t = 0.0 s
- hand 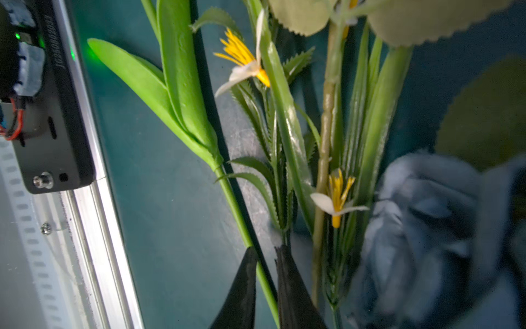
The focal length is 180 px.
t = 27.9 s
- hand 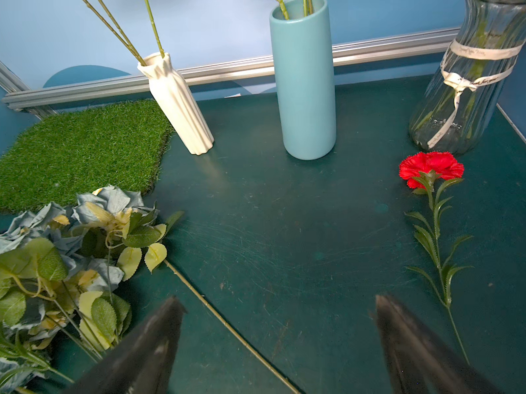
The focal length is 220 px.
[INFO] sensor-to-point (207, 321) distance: 11.9 in
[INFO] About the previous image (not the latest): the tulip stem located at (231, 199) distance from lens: 4.2 in
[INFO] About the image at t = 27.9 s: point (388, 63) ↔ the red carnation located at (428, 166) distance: 11.7 in
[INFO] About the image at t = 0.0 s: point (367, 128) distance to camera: 3.1 in
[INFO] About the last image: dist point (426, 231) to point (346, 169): 6.0 in
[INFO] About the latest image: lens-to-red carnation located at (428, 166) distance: 11.7 in
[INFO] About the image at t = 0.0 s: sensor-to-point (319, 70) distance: 3.5 in
